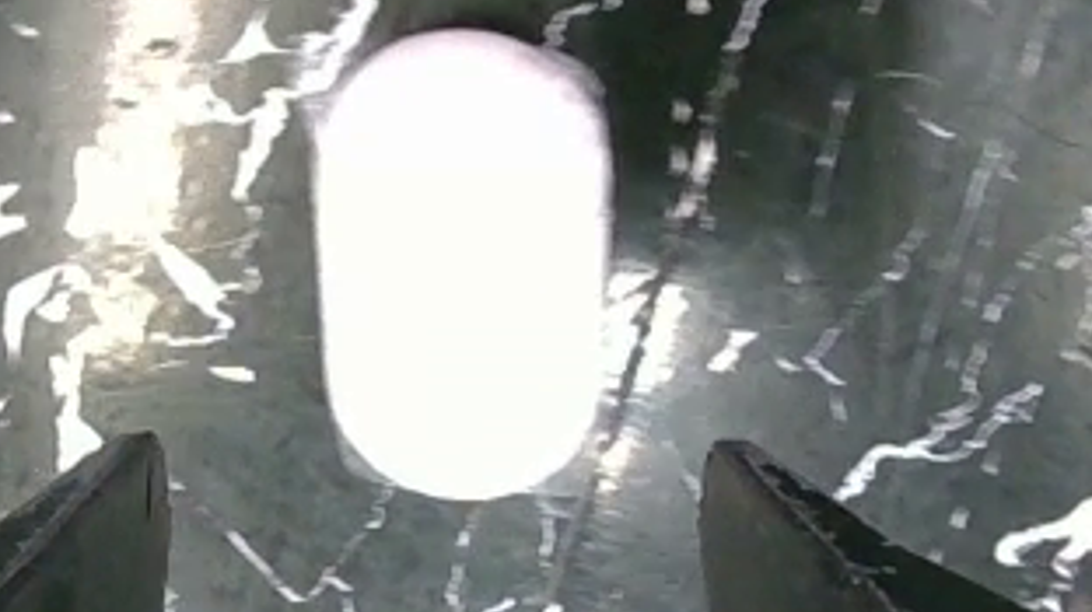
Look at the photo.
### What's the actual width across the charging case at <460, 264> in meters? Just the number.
0.041

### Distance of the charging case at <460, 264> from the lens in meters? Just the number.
0.183

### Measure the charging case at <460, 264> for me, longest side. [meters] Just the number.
0.068

